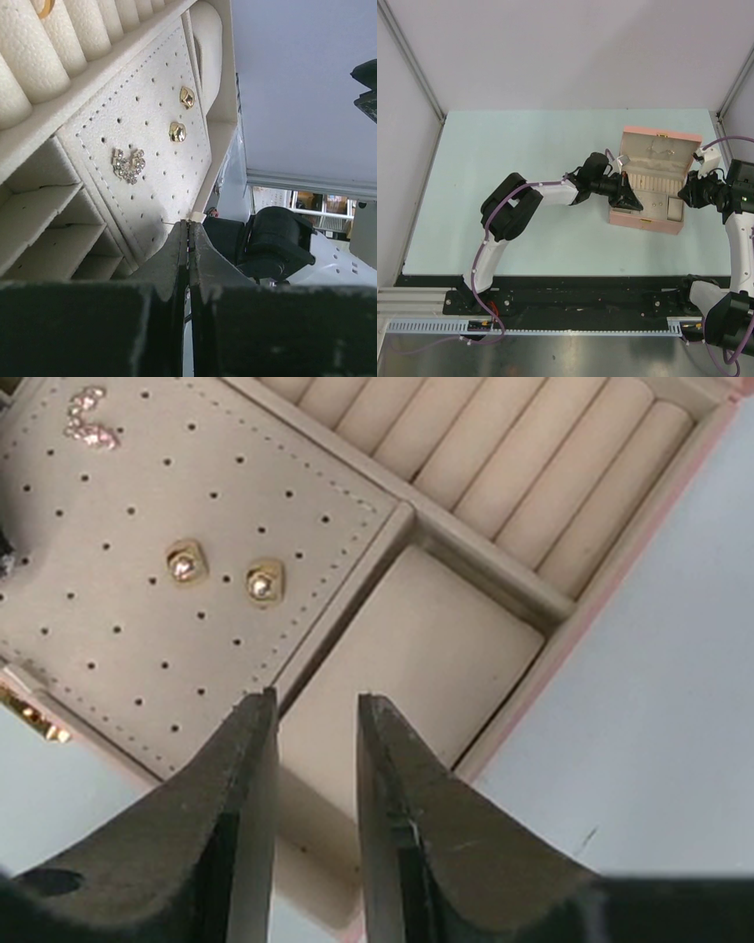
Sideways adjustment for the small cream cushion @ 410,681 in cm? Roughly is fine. right 2 cm
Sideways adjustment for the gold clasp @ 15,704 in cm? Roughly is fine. left 8 cm
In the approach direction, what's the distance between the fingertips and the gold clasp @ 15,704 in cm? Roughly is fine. 6 cm
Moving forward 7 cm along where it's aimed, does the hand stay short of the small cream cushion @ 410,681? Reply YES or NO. NO
